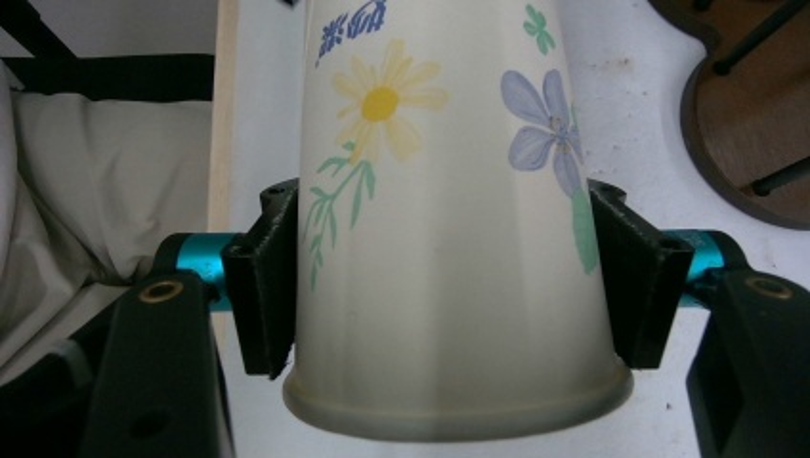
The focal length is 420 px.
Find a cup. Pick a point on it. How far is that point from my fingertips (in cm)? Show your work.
Where the fingertips would meet: at (437, 252), depth ~ 11.2 cm
Cup: at (449, 237), depth ~ 6.6 cm
Ahead = object depth - fingertip depth = 6.6 - 11.2 = -4.6 cm
Right of the fingertips ~ -0.2 cm
Down from the fingertips ~ -0.5 cm
Total distance = sqrt(ahead**2 + right**2 + down**2) = sqrt((-4.6)**2 + (-0.2)**2 + (-0.5)**2) = 4.6 cm
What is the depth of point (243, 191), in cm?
20.6
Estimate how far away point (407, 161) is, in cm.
6.9
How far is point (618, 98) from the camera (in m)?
0.22
